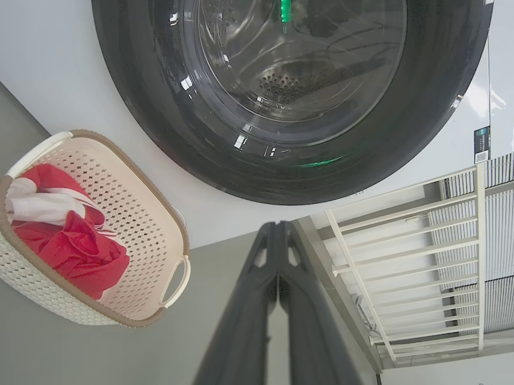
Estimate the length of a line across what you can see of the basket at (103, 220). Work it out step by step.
Actual size ≈ 25.9 cm
Edges: (35, 301), (144, 174)
Size in pixels = sqrt((144 - 35)^2 + (301 - 174)^2) = 167 px
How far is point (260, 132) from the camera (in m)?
0.491
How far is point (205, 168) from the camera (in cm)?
47.3
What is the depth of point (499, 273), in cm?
209.4
